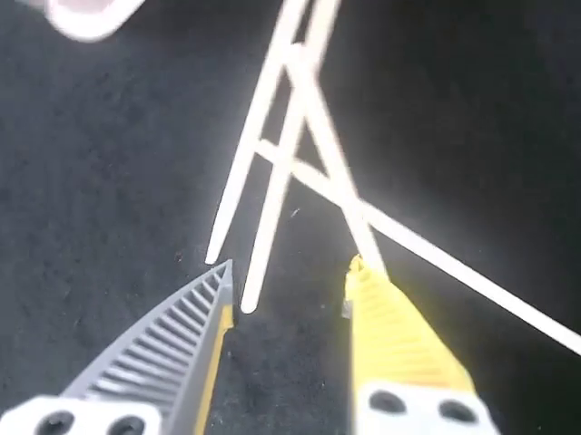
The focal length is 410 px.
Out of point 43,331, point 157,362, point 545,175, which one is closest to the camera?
point 157,362

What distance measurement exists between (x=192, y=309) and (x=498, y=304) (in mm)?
116

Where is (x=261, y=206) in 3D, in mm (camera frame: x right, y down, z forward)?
(-8, -2, 168)

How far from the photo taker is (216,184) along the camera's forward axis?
17.0 centimetres

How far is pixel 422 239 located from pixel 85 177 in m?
0.144

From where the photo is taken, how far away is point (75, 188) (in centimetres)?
18.3

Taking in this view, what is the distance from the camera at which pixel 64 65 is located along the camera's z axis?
179mm

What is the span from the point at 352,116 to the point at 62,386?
7.09 inches

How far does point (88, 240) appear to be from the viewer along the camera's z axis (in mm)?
184

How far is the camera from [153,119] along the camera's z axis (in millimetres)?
173

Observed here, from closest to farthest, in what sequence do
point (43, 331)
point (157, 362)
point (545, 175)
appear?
point (157, 362), point (545, 175), point (43, 331)

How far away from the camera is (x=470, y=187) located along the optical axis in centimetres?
15.3

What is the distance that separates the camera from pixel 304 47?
158 mm

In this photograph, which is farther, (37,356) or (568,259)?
(37,356)

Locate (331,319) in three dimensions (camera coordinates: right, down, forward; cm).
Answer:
(2.1, 4.3, 16.6)

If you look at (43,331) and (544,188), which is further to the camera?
(43,331)

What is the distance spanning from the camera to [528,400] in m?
0.156

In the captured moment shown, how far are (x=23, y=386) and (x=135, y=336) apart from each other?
0.151 meters

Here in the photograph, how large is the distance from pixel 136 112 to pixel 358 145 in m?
0.093

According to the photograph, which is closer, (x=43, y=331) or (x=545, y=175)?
(x=545, y=175)

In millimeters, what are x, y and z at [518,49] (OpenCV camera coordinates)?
(84, -58, 146)

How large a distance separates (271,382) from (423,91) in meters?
0.131

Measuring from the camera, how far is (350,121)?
0.521 feet
